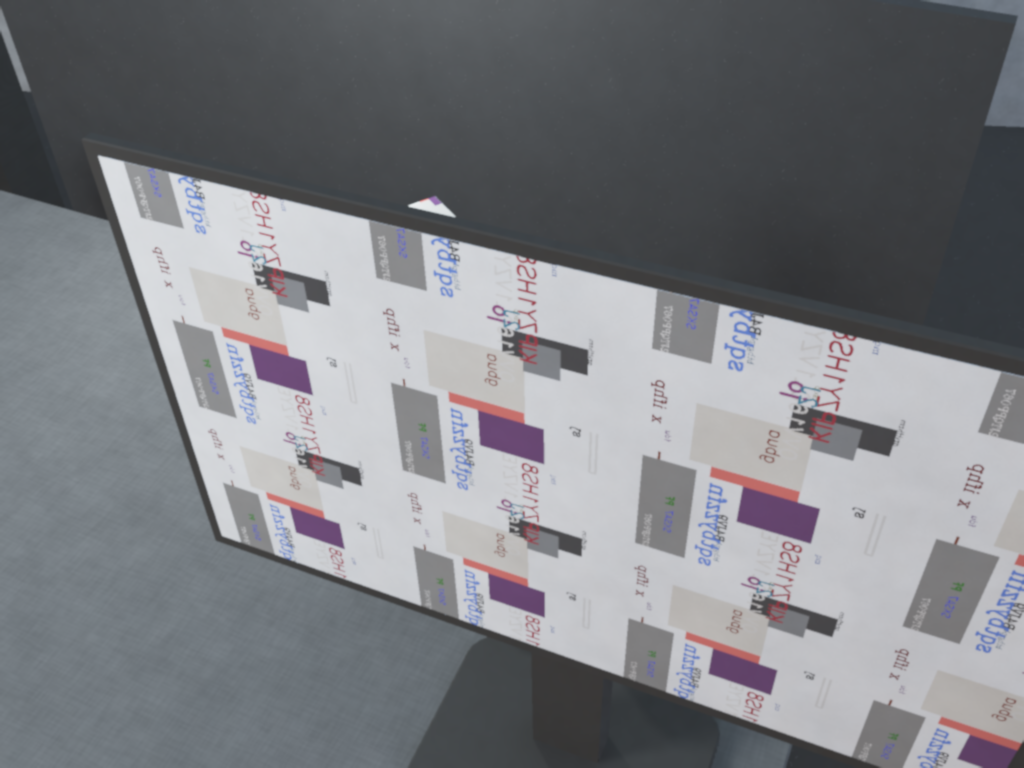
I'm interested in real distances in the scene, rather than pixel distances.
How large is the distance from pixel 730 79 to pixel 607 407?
2.757 feet

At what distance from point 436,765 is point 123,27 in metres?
1.275

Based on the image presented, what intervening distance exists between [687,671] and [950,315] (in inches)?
87.85

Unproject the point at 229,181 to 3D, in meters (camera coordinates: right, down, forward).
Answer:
(-0.149, -0.107, 0.583)

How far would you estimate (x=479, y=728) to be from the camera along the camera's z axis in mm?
887

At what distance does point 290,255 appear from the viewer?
0.601m

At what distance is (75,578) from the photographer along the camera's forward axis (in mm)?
1016

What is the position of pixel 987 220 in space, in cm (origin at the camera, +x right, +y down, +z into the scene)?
(128.3, -44.1, 297.4)

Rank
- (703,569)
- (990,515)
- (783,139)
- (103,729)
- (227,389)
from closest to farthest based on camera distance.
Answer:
(990,515), (703,569), (227,389), (103,729), (783,139)

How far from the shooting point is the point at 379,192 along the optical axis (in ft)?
5.462

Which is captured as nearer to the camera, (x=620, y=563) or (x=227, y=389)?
(x=620, y=563)

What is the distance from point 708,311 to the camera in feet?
1.677

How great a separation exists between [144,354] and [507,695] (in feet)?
1.971

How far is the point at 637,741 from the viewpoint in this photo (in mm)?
876

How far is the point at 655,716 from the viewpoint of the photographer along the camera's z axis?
0.891m

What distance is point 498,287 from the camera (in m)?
0.555

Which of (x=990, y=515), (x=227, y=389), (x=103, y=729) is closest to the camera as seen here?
(x=990, y=515)

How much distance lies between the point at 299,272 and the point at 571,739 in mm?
449

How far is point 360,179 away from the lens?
65.51 inches

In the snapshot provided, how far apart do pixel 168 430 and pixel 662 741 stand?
1.970 feet

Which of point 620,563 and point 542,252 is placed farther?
point 620,563

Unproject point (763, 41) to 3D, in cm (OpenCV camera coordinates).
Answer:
(28.7, -39.0, 125.7)

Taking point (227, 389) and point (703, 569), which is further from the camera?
point (227, 389)
